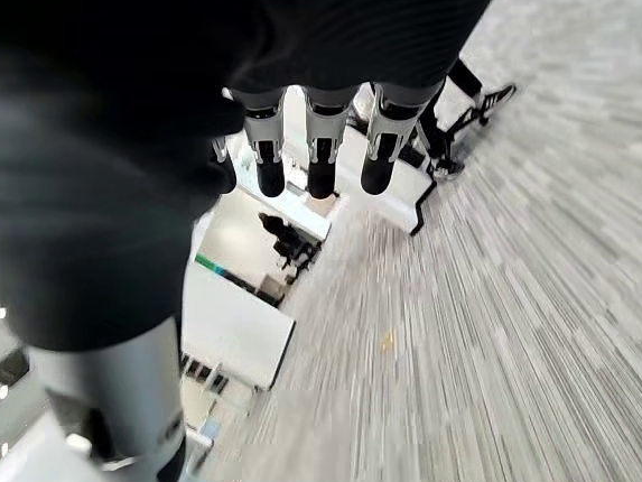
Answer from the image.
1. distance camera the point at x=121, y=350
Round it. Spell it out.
three inches
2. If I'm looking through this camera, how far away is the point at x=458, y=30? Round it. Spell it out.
three inches
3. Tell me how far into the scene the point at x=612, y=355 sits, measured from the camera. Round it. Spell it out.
thirty-one inches
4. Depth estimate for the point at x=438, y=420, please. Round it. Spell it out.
forty-five inches
